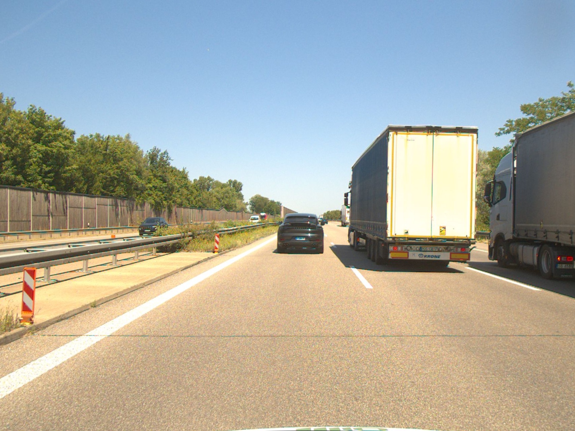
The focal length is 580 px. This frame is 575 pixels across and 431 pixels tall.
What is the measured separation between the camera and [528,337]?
7.42 metres

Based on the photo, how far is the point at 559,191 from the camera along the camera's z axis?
47.5ft

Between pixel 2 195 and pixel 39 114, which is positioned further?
pixel 39 114

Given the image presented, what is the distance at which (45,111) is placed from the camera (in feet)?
191

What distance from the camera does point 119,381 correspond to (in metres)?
5.42

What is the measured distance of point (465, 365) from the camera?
5.96 meters

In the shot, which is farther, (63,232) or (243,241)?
(63,232)

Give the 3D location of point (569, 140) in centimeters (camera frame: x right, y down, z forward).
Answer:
(693, -176, 1396)

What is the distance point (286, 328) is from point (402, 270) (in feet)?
30.4

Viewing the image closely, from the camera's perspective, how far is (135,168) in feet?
265

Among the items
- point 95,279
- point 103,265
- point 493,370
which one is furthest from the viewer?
point 103,265

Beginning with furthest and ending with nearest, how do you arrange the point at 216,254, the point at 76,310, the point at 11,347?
the point at 216,254, the point at 76,310, the point at 11,347

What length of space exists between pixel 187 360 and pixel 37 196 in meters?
53.6

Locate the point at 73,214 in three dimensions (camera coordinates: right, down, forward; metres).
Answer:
(-22.87, -0.11, 63.22)

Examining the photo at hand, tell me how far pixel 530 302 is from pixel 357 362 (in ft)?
18.5

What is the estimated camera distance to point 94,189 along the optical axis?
70.5 metres

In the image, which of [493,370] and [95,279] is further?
[95,279]

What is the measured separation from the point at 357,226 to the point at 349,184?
419cm

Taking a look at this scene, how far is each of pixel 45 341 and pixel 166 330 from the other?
4.83ft

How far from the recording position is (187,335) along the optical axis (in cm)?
751

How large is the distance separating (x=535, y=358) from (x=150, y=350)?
14.0 feet

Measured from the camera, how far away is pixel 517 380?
18.0 feet

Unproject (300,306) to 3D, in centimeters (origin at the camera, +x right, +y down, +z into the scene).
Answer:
(22, 147, 981)
